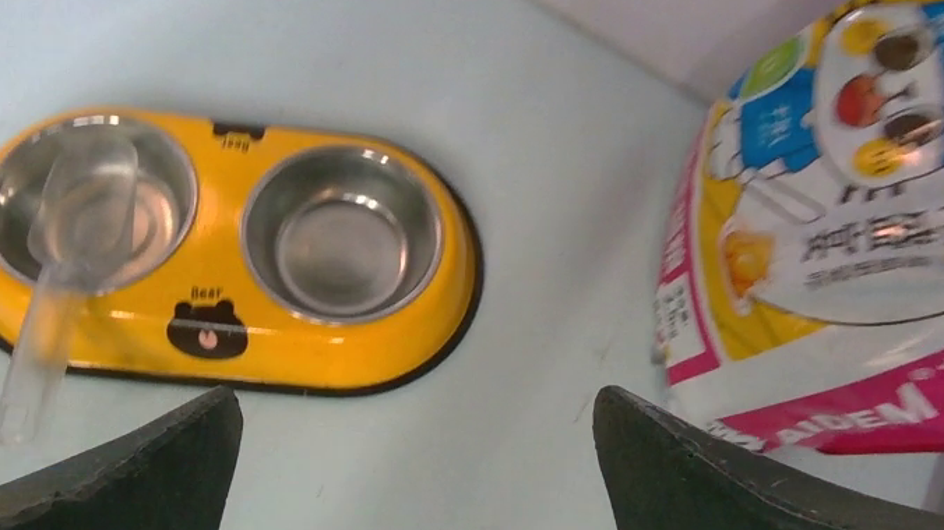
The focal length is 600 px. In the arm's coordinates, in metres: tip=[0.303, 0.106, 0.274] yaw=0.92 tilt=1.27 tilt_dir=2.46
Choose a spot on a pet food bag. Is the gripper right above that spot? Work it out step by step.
Pet food bag: at (831, 286)
Where the gripper would land: (374, 503)
Offset right in the image ≈ 0.221 m
Offset up in the image ≈ 0.091 m
Image right, in the arm's axes = (cos(yaw), sin(yaw)) = (cos(0.92), sin(0.92)) = (0.606, 0.796)
Image up, in the arm's axes = (-sin(yaw), cos(yaw)) = (-0.796, 0.606)
Move = offset right * image right + offset up * image up = 0.221 * (0.606, 0.796) + 0.091 * (-0.796, 0.606) = (0.061, 0.231) m
Goal = tip + move = (0.303, 0.106) + (0.061, 0.231) = (0.364, 0.337) m
Distance to move = sqrt(0.061^2 + 0.231^2) = 0.239 m
Lined up (within 0.02 m)? 0.239 >= 0.02, so no
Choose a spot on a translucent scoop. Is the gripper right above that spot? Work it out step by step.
Translucent scoop: at (83, 223)
Where the gripper would land: (374, 503)
Offset right in the image ≈ -0.206 m
Offset up in the image ≈ 0.181 m
Image right, in the arm's axes = (cos(yaw), sin(yaw)) = (cos(0.92), sin(0.92)) = (0.606, 0.796)
Image up, in the arm's axes = (-sin(yaw), cos(yaw)) = (-0.796, 0.606)
Move = offset right * image right + offset up * image up = -0.206 * (0.606, 0.796) + 0.181 * (-0.796, 0.606) = (-0.269, -0.054) m
Goal = tip + move = (0.303, 0.106) + (-0.269, -0.054) = (0.034, 0.052) m
Distance to move = sqrt((-0.269)^2 + (-0.054)^2) = 0.274 m
Lined up (within 0.02 m)? 0.274 >= 0.02, so no
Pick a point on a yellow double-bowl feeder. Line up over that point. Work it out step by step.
Yellow double-bowl feeder: at (298, 283)
Where the gripper would land: (374, 503)
Offset right in the image ≈ -0.059 m
Offset up in the image ≈ 0.151 m
Image right, in the arm's axes = (cos(yaw), sin(yaw)) = (cos(0.92), sin(0.92)) = (0.606, 0.796)
Image up, in the arm's axes = (-sin(yaw), cos(yaw)) = (-0.796, 0.606)
Move = offset right * image right + offset up * image up = -0.059 * (0.606, 0.796) + 0.151 * (-0.796, 0.606) = (-0.156, 0.045) m
Goal = tip + move = (0.303, 0.106) + (-0.156, 0.045) = (0.147, 0.151) m
Distance to move = sqrt((-0.156)^2 + 0.045^2) = 0.162 m
Lined up before the move (within 0.02 m)? 0.162 >= 0.02, so no
